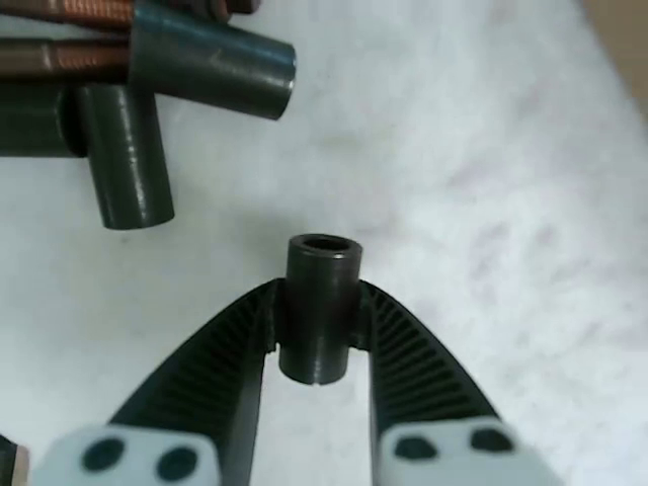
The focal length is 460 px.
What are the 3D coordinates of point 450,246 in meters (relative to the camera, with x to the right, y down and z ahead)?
(0.038, 0.001, 0.146)

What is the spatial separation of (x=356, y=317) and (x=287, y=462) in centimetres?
8.4

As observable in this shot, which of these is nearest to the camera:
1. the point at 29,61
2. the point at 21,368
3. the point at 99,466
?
the point at 99,466

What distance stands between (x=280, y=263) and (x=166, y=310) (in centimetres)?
4.2

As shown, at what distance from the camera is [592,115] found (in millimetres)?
132

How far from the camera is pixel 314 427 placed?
17.0 cm

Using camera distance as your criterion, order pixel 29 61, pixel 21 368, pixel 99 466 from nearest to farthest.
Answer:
pixel 99 466
pixel 29 61
pixel 21 368

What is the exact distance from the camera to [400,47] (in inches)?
5.03

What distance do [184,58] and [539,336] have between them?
0.138 meters

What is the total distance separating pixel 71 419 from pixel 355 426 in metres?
0.104

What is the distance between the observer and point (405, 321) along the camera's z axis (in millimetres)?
117

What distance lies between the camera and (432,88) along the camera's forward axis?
0.131 meters

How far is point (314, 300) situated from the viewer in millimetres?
122

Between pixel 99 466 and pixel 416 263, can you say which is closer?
pixel 99 466

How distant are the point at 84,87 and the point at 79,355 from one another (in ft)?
0.311

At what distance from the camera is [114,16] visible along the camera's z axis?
0.117m

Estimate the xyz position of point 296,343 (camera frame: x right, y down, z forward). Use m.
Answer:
(-0.010, 0.028, 0.127)

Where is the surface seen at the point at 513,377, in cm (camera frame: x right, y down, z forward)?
(6.4, 4.7, 16.2)

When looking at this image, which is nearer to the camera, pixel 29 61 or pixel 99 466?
pixel 99 466

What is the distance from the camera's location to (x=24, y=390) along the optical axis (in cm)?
16.5

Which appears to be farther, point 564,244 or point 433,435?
point 564,244

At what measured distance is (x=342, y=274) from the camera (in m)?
0.121

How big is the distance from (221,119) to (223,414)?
8.4cm
